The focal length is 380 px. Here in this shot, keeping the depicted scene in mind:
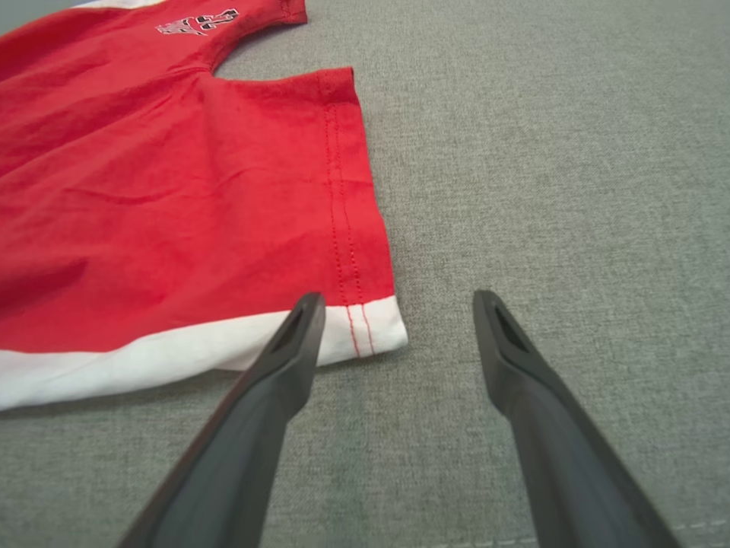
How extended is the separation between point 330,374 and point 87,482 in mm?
83

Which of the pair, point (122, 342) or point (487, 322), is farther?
point (122, 342)

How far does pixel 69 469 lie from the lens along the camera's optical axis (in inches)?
4.81

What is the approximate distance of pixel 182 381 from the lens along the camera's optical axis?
0.13 meters

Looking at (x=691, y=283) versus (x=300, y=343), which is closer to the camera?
(x=300, y=343)

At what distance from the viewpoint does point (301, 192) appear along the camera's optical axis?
0.473ft

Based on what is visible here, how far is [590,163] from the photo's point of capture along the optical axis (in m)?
0.15

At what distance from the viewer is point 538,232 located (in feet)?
0.46

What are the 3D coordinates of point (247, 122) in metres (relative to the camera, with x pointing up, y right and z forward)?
(0.067, -0.051, 0.167)

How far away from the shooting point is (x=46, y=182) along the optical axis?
0.17 metres

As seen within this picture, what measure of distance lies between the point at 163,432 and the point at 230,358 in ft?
0.11

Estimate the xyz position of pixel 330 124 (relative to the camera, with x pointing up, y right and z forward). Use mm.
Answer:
(67, -15, 169)

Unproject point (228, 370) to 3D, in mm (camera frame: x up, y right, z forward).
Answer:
(-32, -46, 130)

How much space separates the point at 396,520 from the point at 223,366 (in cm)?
6.9

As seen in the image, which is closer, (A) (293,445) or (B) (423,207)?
(A) (293,445)

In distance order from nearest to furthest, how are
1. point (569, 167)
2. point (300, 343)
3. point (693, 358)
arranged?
1. point (300, 343)
2. point (693, 358)
3. point (569, 167)

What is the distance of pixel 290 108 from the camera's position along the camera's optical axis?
0.17 metres

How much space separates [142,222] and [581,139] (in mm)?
190

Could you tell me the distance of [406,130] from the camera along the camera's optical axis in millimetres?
174

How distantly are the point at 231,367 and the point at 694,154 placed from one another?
8.08 inches

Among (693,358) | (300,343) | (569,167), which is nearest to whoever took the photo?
(300,343)

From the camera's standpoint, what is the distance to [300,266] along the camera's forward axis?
12.9 cm

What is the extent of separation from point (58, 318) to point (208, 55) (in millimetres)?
162
